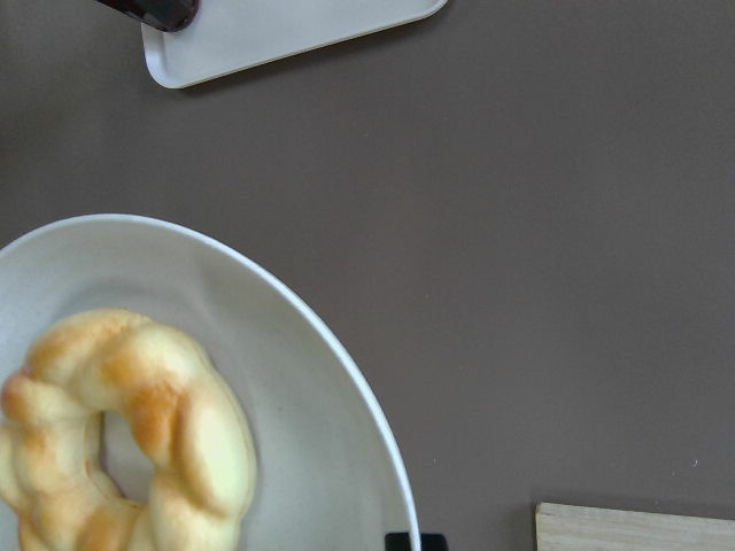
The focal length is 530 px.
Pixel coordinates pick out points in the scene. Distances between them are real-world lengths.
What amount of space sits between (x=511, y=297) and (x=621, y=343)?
85 millimetres

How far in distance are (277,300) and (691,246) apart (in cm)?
32.4

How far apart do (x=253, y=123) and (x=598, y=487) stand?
422mm

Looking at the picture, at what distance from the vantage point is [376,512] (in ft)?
0.528

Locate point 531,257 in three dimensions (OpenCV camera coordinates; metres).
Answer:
(0.125, -0.012, 0.409)

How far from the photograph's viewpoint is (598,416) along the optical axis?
0.401 m

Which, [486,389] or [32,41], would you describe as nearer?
[486,389]

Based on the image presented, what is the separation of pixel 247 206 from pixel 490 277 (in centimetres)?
23.5

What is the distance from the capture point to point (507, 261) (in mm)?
416

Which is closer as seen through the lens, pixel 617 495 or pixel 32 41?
pixel 617 495

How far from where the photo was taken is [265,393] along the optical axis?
0.585 ft

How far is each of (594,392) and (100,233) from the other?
0.357 m

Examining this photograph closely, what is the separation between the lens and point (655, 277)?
0.379 m

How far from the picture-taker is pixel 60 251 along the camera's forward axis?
184 mm

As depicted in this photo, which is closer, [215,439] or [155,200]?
[215,439]

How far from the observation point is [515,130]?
40.6cm

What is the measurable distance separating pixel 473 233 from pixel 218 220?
0.246m

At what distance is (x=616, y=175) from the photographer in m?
0.383

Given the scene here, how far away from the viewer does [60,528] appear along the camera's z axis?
0.175 meters

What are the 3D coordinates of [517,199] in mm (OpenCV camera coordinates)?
(114, -58, 409)

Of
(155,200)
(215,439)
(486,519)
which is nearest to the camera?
(215,439)

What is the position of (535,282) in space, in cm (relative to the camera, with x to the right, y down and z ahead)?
(12.9, 0.7, 40.9)

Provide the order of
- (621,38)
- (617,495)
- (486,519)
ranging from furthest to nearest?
(486,519) > (617,495) > (621,38)
